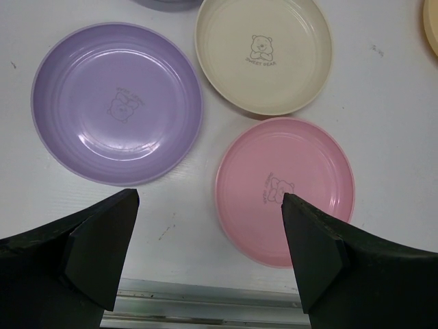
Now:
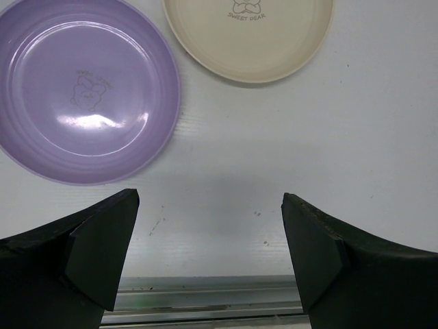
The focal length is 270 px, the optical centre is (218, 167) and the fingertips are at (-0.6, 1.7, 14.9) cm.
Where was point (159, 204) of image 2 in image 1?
[170, 212]
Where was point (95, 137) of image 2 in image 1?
[122, 144]
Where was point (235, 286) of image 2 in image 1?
[233, 301]
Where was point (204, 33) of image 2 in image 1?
[226, 71]
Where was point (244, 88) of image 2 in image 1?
[255, 119]
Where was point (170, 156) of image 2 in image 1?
[185, 170]
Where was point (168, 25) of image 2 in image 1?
[198, 61]
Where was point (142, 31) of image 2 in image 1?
[177, 64]
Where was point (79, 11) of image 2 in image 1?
[130, 42]
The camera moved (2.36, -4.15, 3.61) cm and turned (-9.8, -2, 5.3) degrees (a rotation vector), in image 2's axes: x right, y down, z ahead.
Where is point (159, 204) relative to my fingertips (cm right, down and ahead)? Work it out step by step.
Same point in image 1: (170, 212)
Lens distortion: small
Without the rotation = (170, 212) rotated by (9.8, 2, -5.3) degrees = (182, 169)
Disparity in y = 169 - 204 = -35 px
Pixels from centre = 169 - 167 = 2 px
Depth = (focal length * move down - pixels from centre * move ahead) / disparity = (270 * (-4.15) - 2 * 3.61) / (-35) = (-1120.5 - 7.22) / (-35) = -1127.72 / (-35) = 32.2 cm
Right of the camera ~ -7.2 cm
Down from the camera ~ 4.5 cm
From the fingertips = (right, down, depth) - fingertips = (-7.2, 4.5, 32.2) - (-0.6, 1.7, 14.9) = (-6.6, 2.8, 17.3) cm
Between the fingers? no
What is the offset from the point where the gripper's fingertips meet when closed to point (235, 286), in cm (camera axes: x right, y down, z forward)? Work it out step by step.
Same point in image 1: (233, 301)
Lens distortion: small
Without the rotation = (233, 301) rotated by (9.8, 2, -5.3) degrees = (251, 246)
Disparity in y = 246 - 286 = -40 px
Pixels from centre = 246 - 167 = 79 px
Depth = (focal length * move down - pixels from centre * move ahead) / disparity = (270 * (-4.15) - 79 * 3.61) / (-40) = (-1120.5 - 285.19) / (-40) = -1405.69 / (-40) = 35.1 cm
Right of the camera ~ 2.2 cm
Down from the camera ~ 15.6 cm
From the fingertips = (right, down, depth) - fingertips = (2.2, 15.6, 35.1) - (-0.6, 1.7, 14.9) = (2.8, 13.9, 20.2) cm
Between the fingers? no
